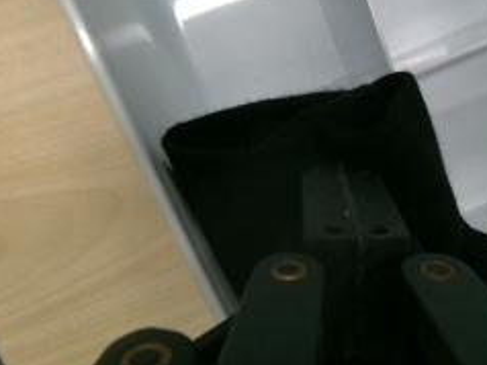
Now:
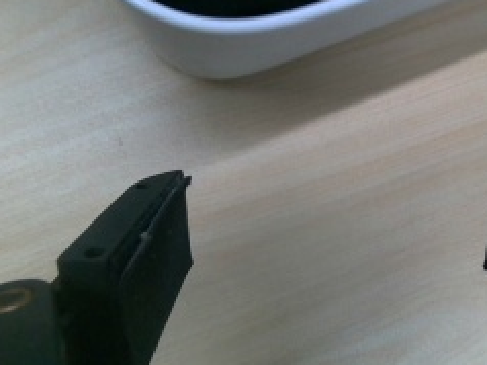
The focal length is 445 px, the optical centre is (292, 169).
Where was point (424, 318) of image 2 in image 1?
out of view
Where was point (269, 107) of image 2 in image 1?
hidden
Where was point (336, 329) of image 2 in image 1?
out of view
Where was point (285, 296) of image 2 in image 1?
out of view
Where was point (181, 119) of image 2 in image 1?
hidden
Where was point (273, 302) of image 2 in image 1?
out of view
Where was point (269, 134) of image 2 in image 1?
hidden
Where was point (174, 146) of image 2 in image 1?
hidden
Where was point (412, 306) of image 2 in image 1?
out of view
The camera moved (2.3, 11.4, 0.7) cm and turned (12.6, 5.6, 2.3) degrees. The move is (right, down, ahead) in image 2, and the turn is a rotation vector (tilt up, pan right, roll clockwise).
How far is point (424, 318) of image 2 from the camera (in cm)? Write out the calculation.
Same point in image 1: out of view, so can't triangulate
Depth by eye ~ 18.4 cm
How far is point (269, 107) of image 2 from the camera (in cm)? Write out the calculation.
Same point in image 1: hidden, so can't triangulate
Depth by eye ~ 17.1 cm
